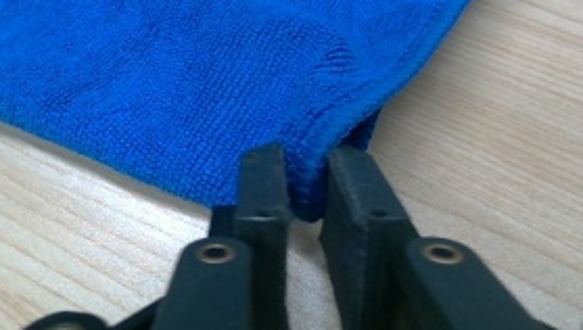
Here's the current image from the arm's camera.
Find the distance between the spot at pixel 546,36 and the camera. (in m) 0.155 m
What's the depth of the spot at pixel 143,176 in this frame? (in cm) 12.5 cm
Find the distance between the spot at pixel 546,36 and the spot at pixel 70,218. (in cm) 16.4 cm
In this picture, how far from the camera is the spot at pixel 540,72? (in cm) 14.8 cm
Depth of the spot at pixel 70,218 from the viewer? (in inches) 5.1 in
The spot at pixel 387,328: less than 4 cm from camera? Nope
